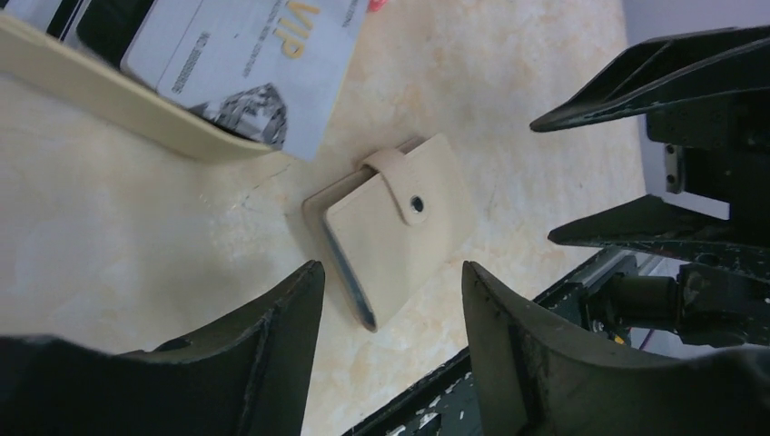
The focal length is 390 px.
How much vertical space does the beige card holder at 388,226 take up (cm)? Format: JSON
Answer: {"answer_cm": 2.4}
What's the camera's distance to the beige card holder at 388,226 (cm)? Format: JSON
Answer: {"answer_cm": 20.7}
